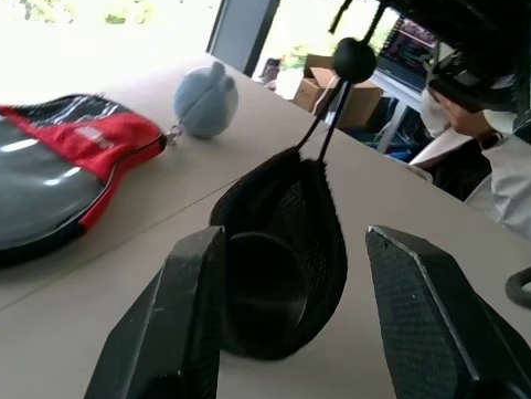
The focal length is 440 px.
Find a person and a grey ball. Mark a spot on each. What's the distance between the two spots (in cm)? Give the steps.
Person: pixel (530, 182), depth ≈ 73.6 cm
Grey ball: pixel (205, 100), depth ≈ 47.1 cm
Difference across the image ≈ 52.8 cm
Depth difference = 73.6 − 47.1 = 26.5 cm
Straight-line distance = √(difference across the image² + depth difference²) = √(52.8² + 26.5²) = 59.1 cm
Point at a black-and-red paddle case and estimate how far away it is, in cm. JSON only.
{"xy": [2, 178], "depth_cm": 32.2}
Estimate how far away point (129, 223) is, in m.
0.359
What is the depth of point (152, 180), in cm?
41.8
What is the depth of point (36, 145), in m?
0.367
